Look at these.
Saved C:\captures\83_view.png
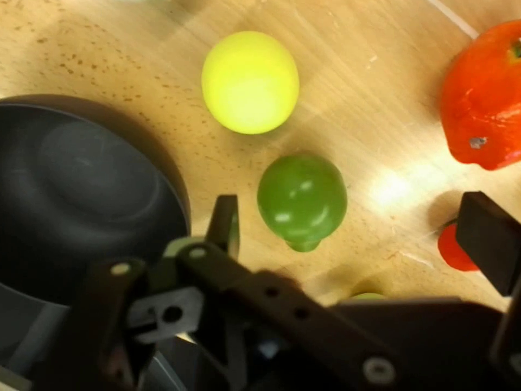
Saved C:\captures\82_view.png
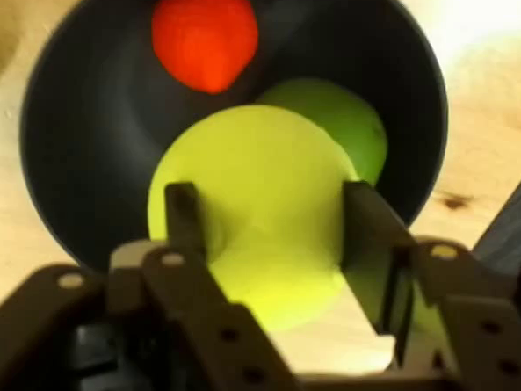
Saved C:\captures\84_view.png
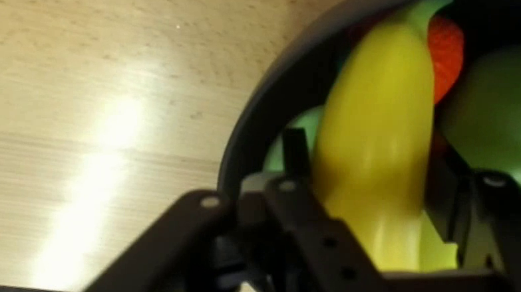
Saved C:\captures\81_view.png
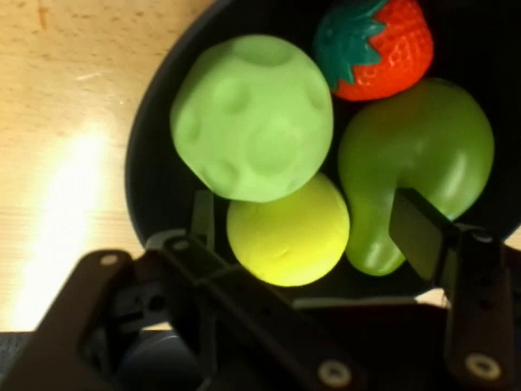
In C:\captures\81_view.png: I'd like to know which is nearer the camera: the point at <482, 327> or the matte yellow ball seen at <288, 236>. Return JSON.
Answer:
{"estimate": "point at <482, 327>"}
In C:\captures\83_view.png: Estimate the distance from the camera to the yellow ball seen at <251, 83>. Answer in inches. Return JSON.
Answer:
{"estimate_in": 8.1}
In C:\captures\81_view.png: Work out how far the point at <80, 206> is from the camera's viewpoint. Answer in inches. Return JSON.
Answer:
{"estimate_in": 8.8}
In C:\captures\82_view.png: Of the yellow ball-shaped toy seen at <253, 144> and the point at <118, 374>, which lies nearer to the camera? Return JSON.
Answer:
{"estimate": "point at <118, 374>"}
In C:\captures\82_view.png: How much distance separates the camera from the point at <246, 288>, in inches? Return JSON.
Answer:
{"estimate_in": 6.4}
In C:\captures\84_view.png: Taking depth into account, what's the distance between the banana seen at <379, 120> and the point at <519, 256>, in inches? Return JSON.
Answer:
{"estimate_in": 2.6}
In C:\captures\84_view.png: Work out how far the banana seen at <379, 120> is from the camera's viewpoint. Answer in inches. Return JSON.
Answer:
{"estimate_in": 5.7}
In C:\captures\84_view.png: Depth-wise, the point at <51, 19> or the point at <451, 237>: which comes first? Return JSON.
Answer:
{"estimate": "point at <451, 237>"}
